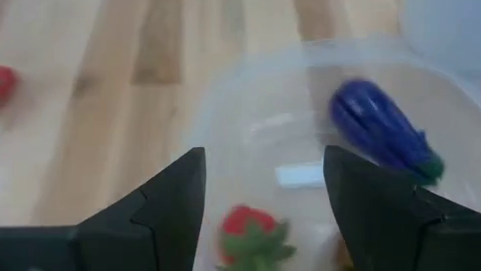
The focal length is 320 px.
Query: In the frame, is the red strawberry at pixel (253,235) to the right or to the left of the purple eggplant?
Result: left
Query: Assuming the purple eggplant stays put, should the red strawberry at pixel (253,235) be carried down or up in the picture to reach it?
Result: up
